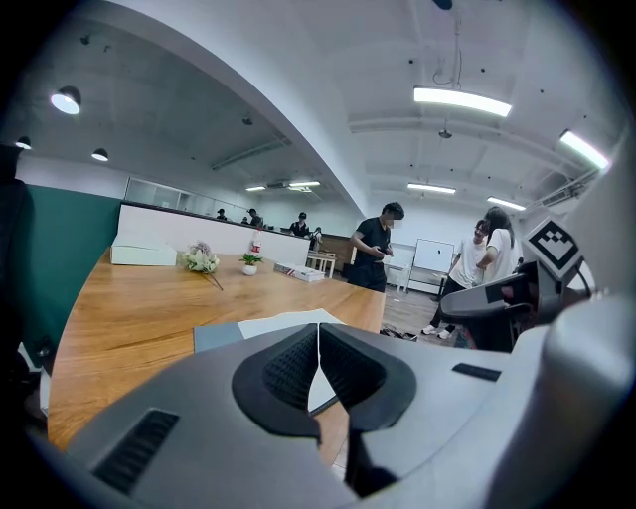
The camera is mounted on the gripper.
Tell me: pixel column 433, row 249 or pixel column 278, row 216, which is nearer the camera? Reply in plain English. Pixel column 433, row 249 is in front.
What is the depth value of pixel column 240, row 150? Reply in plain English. 3.5 m, roughly.
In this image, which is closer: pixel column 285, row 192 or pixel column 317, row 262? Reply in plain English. pixel column 317, row 262
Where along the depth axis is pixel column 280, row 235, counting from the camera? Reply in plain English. That's 1.4 m.
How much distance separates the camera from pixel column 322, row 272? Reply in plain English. It's 0.8 m away.
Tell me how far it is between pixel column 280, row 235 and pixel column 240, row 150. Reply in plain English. It comes to 3.9 m.
